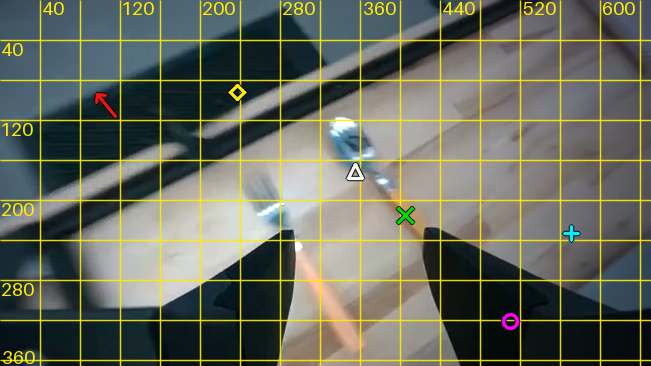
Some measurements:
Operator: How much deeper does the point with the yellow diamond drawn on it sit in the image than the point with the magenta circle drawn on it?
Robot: 24.1 inches farther.
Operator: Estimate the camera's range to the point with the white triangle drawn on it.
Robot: Depth: 14.6 inches.
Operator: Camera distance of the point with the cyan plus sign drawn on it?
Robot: It's roughly 15.0 inches from the lens.
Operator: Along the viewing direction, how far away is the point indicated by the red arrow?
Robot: Roughly 25.1 inches.
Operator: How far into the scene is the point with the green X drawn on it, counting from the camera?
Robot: 14.1 inches from the camera.
